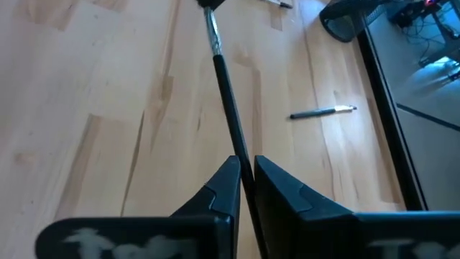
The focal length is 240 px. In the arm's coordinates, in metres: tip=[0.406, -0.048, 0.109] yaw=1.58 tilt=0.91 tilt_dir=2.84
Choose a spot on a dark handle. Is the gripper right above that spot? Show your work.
Dark handle: pixel (230, 118)
Where the gripper would land: (190, 208)
Error right in the picture ≈ -0.012 m (measured in the arm's xy plane; from this camera angle, the point appears right of the landing spot)
Error up in the picture ≈ 0.022 m
Picture right, in the arm's axes = (cos(yaw), sin(yaw)) = (cos(1.58), sin(1.58)) = (-0.009, 1.000)
Picture up, in the arm's axes = (-sin(yaw), cos(yaw)) = (-1.000, -0.009)
Move = error right · picture right + error up · picture up = -0.012 · (-0.009, 1.000) + 0.022 · (-1.000, -0.009) = (-0.022, -0.012) m
Target = tip + move = (0.406, -0.048) + (-0.022, -0.012) = (0.384, -0.060) m
Distance to move = √((-0.022)² + (-0.012)²) = 0.025 m
Lined up (within 0.02 m)? 0.025 ≥ 0.02, so no
